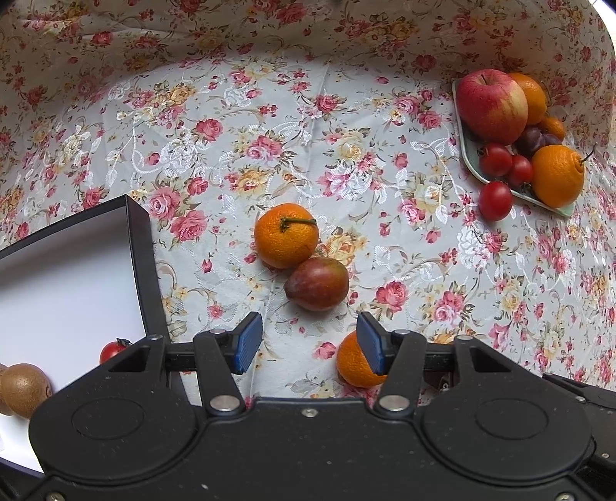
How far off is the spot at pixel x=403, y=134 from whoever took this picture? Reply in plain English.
Along the camera's viewing axis, the spot at pixel x=403, y=134 is 0.235 m out.
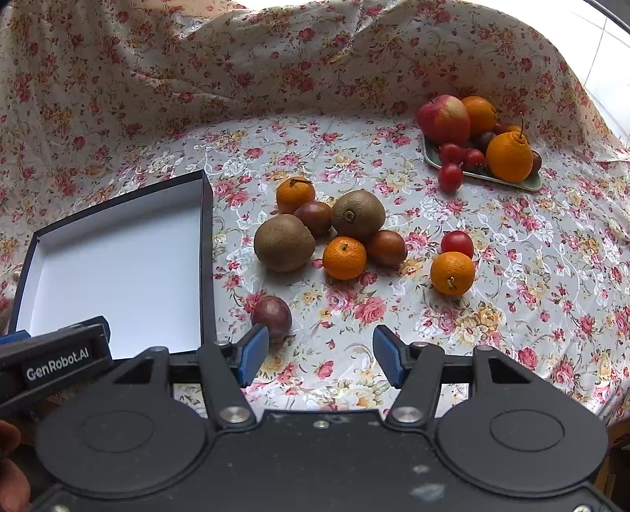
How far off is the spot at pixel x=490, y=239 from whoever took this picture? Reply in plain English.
Along the camera's viewing axis, the spot at pixel x=490, y=239 is 0.289 m out.
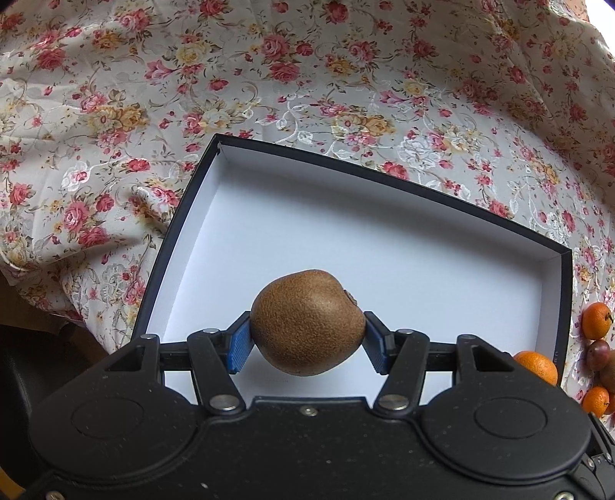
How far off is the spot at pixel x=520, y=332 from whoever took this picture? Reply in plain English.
Along the camera's viewing axis, the spot at pixel x=520, y=332 is 0.194 m out.
